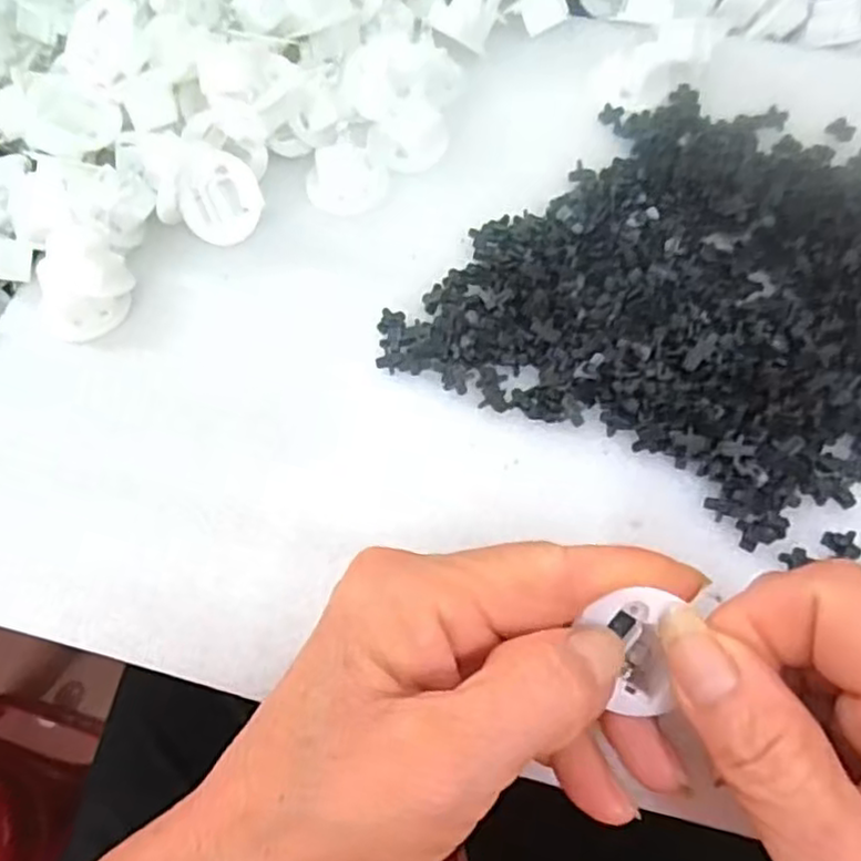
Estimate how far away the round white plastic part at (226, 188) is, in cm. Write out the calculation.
Endpoints: (219, 149), (219, 246)
Real size ≈ 3.7 cm
Apparent size = 246 − 149 = 97 px
Focal length ≈ 750 px
Depth = focal length × real size ÷ apparent size = 750 × 3.7 ÷ 97 = 28.6 cm
